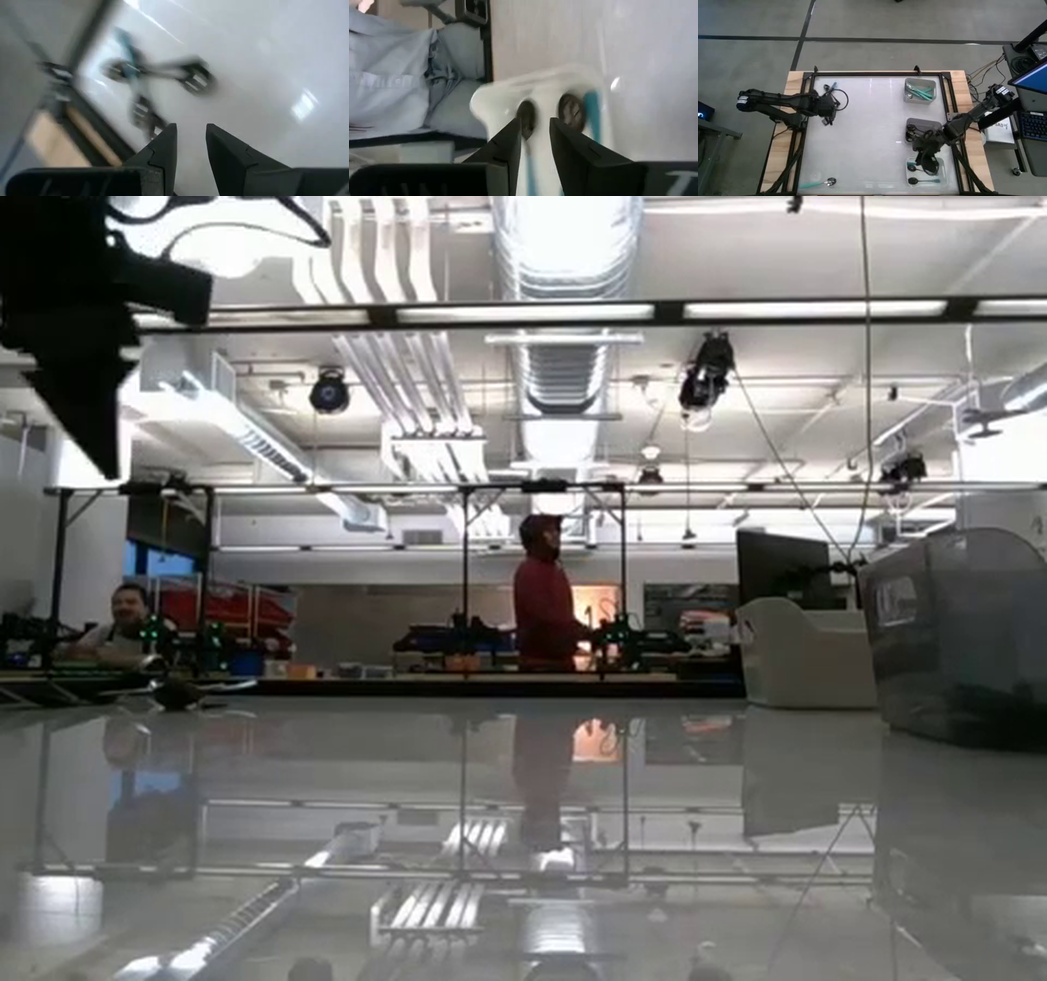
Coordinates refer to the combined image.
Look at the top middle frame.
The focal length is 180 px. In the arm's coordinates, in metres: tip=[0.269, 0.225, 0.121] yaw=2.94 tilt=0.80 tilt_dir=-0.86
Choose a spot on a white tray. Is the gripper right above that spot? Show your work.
White tray: at (496, 93)
Where the gripper would land: (597, 121)
Error right in the image ≈ -0.088 m
Error up in the image ≈ 0.032 m
Image right, in the arm's axes = (cos(yaw), sin(yaw)) = (cos(2.94), sin(2.94)) = (-0.980, 0.200)
Image up, in the arm's axes = (-sin(yaw), cos(yaw)) = (-0.200, -0.980)
Move = error right × image right + error up × image up = -0.088 × (-0.980, 0.200) + 0.032 × (-0.200, -0.980) = (0.080, -0.049) m
New position = tip + move = (0.269, 0.225) + (0.080, -0.049) = (0.349, 0.176) m
Distance to move = √(0.080² + (-0.049)²) = 0.094 m
Lined up (within 0.02 m)? 0.094 ≥ 0.02, so no
